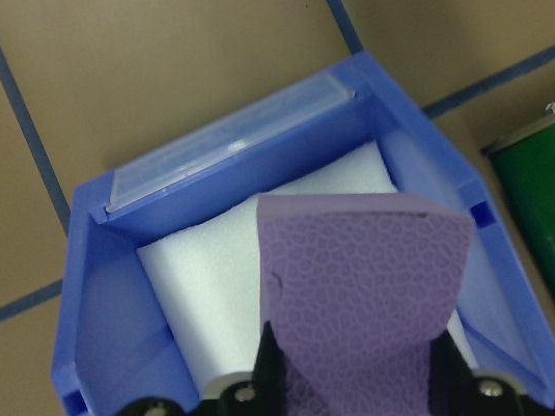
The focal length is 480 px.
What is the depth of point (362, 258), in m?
0.133
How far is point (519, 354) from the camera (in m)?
0.224
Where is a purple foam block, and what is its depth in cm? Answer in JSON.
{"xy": [361, 269], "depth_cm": 13.3}
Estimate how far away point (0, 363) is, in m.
0.339
